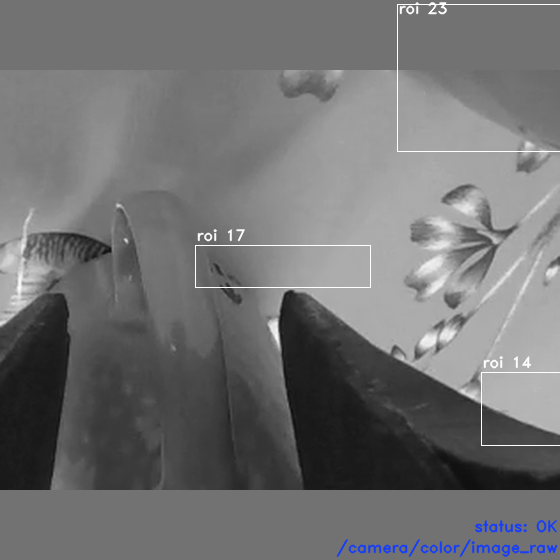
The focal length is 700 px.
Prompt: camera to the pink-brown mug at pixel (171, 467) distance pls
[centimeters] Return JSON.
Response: {"result_cm": 12.0}

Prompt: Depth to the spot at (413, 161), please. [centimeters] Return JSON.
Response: {"result_cm": 19.6}

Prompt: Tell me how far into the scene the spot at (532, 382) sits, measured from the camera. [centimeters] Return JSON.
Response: {"result_cm": 27.7}

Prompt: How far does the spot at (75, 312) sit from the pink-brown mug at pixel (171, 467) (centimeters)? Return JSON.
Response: {"result_cm": 5.7}

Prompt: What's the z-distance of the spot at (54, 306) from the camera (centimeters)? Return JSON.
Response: {"result_cm": 12.7}

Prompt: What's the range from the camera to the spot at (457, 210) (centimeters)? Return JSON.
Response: {"result_cm": 21.3}

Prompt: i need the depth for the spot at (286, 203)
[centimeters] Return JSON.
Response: {"result_cm": 18.8}

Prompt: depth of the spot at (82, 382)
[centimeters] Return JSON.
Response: {"result_cm": 14.6}

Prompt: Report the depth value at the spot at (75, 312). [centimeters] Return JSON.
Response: {"result_cm": 16.1}

